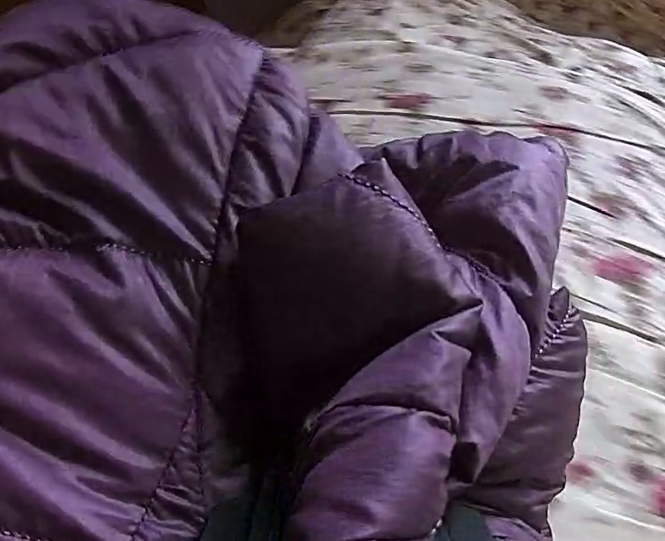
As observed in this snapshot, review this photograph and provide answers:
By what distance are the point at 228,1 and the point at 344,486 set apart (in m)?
1.794

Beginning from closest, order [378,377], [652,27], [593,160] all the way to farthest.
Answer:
[378,377] < [593,160] < [652,27]

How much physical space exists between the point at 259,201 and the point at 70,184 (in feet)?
0.160

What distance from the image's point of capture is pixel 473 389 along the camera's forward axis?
0.100 m

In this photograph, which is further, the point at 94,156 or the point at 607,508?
the point at 607,508

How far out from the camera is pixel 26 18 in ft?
0.510

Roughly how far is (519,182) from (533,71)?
0.304m

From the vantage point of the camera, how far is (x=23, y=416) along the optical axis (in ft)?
0.334

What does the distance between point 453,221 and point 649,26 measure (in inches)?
33.76

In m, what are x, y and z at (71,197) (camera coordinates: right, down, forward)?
(-0.065, -0.020, 0.125)

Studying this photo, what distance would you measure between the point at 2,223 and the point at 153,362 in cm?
5.4

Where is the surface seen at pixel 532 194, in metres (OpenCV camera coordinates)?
(0.050, -0.020, 0.130)

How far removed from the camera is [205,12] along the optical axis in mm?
1650

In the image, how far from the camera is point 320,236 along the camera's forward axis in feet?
0.384

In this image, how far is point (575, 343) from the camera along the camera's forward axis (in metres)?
0.127

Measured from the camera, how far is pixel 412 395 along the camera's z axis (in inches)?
3.61

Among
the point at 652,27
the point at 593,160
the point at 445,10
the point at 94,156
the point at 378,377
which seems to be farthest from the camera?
the point at 652,27

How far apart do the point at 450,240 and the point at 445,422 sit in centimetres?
4.9

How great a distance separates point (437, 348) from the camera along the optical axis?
100mm

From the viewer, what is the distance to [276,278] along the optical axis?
119 millimetres

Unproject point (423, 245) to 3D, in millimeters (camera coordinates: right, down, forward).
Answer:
(19, -5, 113)

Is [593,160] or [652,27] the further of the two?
[652,27]

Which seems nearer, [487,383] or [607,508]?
[487,383]
